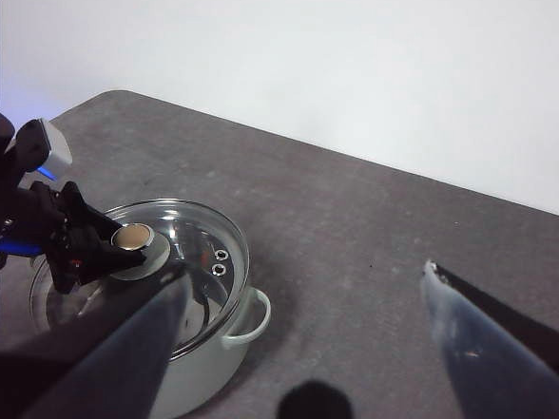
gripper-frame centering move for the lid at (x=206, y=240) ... left by 128 mm, down by 186 mm
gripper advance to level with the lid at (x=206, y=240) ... 369 mm
